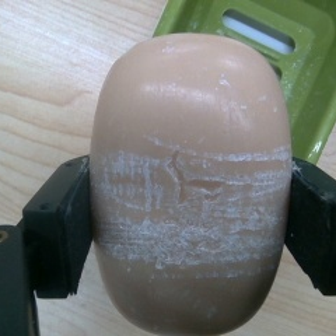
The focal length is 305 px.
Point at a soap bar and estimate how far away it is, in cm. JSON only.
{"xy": [189, 174], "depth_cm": 7.2}
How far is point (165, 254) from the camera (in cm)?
7.7
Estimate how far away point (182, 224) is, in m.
0.076
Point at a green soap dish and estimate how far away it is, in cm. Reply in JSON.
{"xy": [321, 63], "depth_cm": 15.5}
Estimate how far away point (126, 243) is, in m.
0.079
